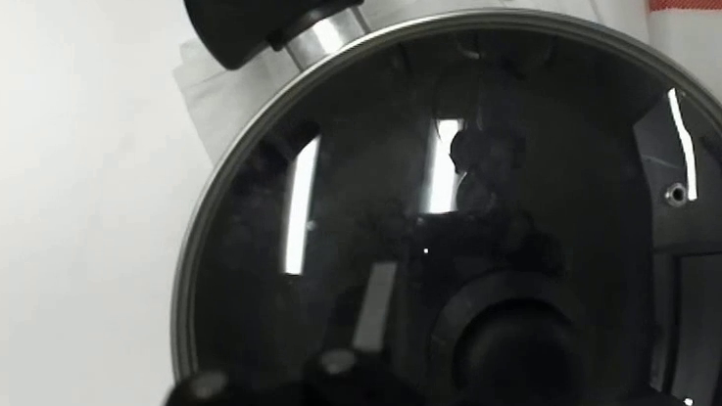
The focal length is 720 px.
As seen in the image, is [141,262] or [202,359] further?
[141,262]

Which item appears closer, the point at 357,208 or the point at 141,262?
the point at 357,208

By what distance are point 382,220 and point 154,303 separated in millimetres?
171

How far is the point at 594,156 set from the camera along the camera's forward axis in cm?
28.1

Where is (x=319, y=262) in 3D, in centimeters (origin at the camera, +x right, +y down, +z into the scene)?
(-1.6, 2.4, 29.8)

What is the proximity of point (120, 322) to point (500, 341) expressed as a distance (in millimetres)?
257

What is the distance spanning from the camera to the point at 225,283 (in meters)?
0.298

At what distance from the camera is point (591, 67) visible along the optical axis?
27.0 centimetres

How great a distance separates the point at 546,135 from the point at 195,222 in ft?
0.465

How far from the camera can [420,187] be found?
0.940 ft

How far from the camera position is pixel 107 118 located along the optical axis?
1.312ft

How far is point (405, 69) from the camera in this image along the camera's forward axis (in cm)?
28.1

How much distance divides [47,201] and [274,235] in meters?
0.167

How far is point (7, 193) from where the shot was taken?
40.7cm

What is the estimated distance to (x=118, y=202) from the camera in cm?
40.2

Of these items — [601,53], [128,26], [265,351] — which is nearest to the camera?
[601,53]

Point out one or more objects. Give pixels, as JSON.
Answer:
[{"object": "small metal-ringed vent", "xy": [676, 195]}]

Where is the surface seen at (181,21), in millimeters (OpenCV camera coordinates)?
(-91, -95, 392)
